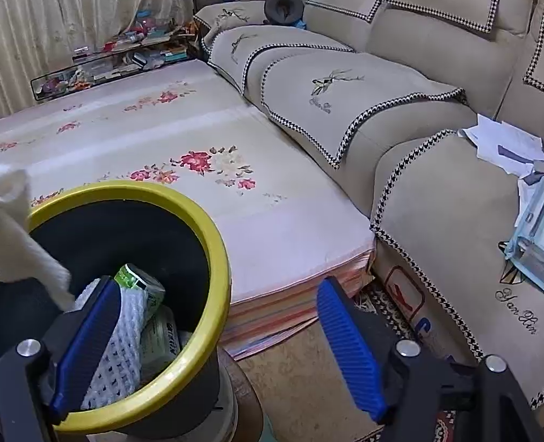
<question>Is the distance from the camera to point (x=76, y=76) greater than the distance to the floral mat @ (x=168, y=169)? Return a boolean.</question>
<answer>True</answer>
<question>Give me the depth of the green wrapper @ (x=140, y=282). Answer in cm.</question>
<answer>About 30.9 centimeters from the camera.</answer>
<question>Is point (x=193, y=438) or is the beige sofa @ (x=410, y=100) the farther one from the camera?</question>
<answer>It would be the beige sofa @ (x=410, y=100).</answer>
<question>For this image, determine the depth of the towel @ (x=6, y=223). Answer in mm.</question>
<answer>I'd say 142 millimeters.</answer>
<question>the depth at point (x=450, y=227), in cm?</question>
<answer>59.5 centimeters or so.</answer>
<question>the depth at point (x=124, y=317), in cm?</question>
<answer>Point (x=124, y=317) sits about 25.8 centimeters away.</answer>
